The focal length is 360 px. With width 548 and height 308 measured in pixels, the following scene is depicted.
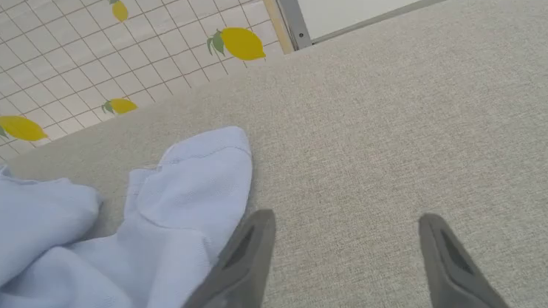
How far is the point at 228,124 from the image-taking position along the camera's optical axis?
1.063 ft

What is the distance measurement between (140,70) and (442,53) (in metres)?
0.76

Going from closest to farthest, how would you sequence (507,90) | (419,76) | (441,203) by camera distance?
(441,203) → (507,90) → (419,76)

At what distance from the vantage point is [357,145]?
0.25m

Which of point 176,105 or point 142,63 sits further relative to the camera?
point 142,63

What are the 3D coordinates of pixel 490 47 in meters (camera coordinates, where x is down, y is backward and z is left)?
(-0.089, -0.284, -0.179)

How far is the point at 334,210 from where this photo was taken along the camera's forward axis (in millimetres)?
213

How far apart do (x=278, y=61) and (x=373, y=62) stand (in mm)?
101

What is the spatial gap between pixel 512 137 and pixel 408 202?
0.266 feet

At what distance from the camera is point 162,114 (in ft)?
1.27

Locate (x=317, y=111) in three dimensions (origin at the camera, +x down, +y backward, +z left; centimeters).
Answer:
(-3.4, -29.1, -3.6)

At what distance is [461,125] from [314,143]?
0.10 meters

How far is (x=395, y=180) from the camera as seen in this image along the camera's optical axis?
8.41 inches

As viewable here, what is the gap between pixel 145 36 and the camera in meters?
0.86

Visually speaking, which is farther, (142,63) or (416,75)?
(142,63)

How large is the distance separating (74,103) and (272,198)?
34.03 inches

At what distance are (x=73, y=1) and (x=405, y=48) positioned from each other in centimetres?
73.6

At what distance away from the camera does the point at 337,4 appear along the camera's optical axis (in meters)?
0.99

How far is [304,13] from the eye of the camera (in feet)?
3.27

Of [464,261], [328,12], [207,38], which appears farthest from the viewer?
[328,12]

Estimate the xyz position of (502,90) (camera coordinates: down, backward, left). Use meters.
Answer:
(-0.047, -0.241, -0.163)

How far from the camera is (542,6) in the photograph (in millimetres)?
314

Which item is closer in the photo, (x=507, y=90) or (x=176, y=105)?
(x=507, y=90)
